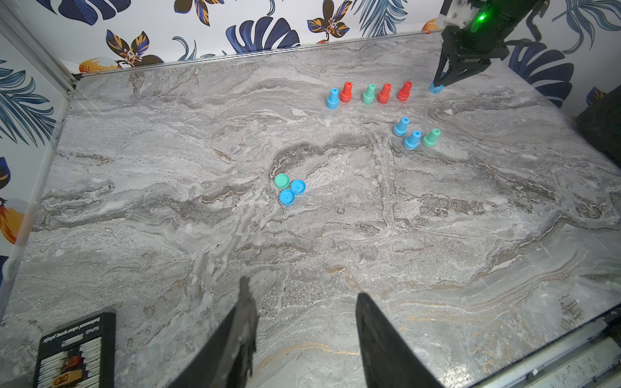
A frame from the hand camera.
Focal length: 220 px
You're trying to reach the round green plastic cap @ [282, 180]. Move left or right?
Should be left.
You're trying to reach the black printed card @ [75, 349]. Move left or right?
Should be left.
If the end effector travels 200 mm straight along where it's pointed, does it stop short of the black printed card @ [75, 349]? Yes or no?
No.
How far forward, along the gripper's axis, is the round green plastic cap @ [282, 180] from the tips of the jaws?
About 28.8 cm along the axis.
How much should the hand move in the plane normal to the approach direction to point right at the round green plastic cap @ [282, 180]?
Shift 4.2 cm to the left and 8.5 cm down.
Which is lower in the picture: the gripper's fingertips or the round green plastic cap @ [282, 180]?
In the picture, the gripper's fingertips appear lower than the round green plastic cap @ [282, 180].
